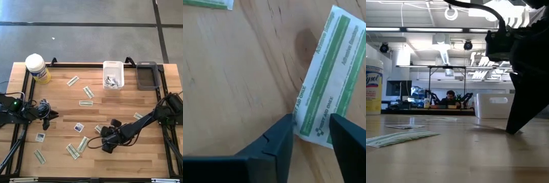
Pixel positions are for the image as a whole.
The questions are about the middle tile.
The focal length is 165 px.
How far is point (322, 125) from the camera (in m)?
0.10
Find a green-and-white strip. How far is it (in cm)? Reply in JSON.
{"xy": [335, 71], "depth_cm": 10.2}
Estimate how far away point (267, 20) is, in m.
0.10
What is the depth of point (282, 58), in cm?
10.1
